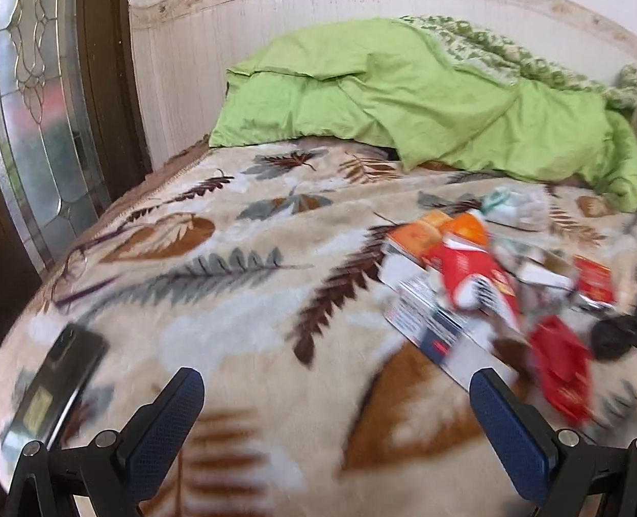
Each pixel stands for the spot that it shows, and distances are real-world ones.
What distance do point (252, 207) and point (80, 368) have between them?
11.53 inches

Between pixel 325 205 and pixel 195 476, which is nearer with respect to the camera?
pixel 195 476

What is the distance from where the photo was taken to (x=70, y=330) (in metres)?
0.230

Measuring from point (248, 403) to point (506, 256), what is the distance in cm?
24.3

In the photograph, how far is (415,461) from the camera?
14.9 centimetres

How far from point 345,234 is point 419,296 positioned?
158 mm

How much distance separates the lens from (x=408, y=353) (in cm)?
22.0

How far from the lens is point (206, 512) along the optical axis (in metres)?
0.128

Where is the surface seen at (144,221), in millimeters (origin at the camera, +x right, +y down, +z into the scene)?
(-268, -60, 430)

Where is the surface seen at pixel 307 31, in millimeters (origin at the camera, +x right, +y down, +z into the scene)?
(-36, -566, 631)

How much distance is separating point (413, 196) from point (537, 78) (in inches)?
24.39

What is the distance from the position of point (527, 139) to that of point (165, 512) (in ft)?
2.613

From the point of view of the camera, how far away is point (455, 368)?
195mm

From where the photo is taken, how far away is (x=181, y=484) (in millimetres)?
140

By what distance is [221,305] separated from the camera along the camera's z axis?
0.272 m

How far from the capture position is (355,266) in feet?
1.025

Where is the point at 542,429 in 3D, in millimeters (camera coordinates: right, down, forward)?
(60, 45, 59)

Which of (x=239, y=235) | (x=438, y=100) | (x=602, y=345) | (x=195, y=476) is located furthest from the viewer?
(x=438, y=100)

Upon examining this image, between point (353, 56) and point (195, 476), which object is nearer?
point (195, 476)

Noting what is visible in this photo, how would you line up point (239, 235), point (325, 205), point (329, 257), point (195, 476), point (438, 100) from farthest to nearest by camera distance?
point (438, 100) → point (325, 205) → point (239, 235) → point (329, 257) → point (195, 476)

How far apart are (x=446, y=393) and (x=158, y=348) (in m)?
0.224

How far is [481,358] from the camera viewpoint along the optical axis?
0.180 meters

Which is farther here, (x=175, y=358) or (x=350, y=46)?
(x=350, y=46)
